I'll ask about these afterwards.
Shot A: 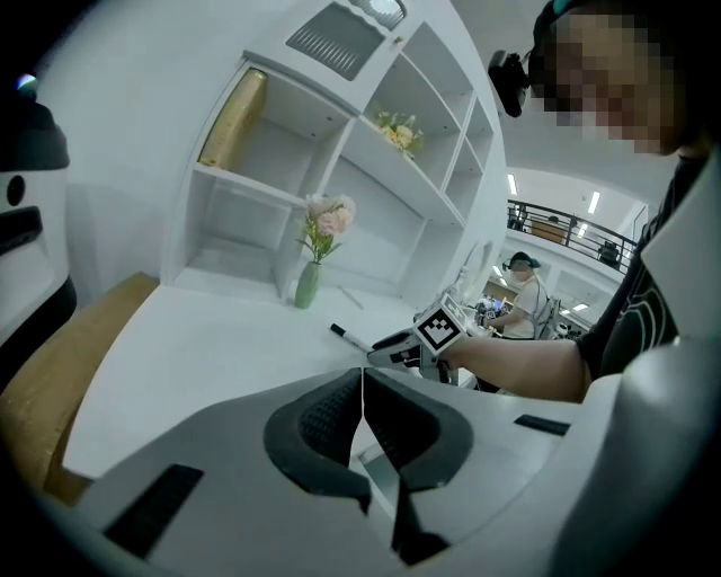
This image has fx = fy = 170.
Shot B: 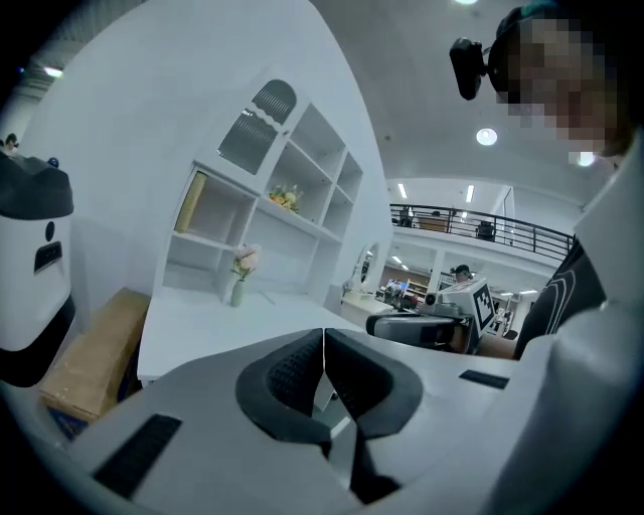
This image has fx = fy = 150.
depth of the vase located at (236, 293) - 0.635 m
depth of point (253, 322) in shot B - 0.570 m
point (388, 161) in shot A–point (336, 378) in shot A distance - 0.632 m
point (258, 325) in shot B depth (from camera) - 0.562 m
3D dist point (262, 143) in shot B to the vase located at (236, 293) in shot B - 0.692 m
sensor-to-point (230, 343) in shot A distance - 0.232 m
